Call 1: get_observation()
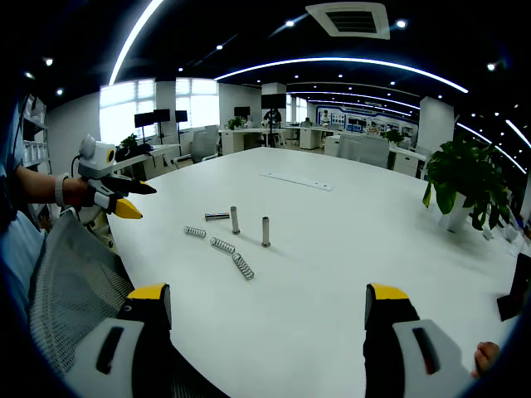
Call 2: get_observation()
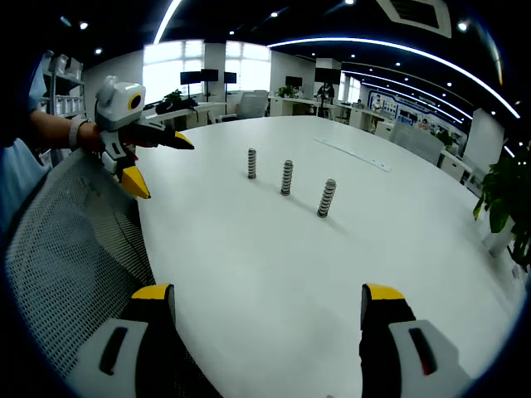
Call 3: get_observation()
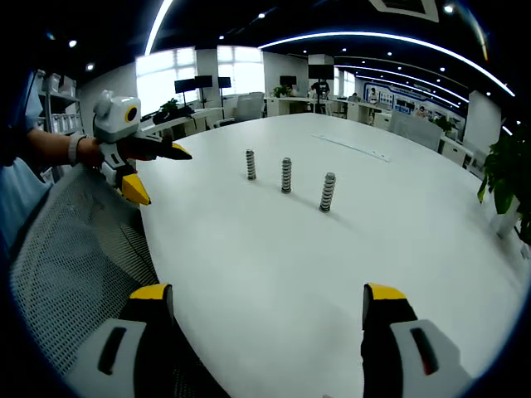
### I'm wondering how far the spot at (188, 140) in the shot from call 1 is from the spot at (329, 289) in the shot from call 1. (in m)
5.330 metres

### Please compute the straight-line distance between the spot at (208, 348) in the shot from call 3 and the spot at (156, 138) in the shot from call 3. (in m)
0.333 metres

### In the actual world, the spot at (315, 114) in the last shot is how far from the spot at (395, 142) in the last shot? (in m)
0.641 metres

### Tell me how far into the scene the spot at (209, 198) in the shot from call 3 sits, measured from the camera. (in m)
0.290 metres

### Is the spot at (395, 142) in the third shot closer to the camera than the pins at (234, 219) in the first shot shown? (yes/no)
no

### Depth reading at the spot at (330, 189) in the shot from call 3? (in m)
0.229 metres

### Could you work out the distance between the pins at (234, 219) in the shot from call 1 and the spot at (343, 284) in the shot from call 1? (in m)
0.237 metres

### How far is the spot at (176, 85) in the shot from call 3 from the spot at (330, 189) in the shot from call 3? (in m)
4.580 metres

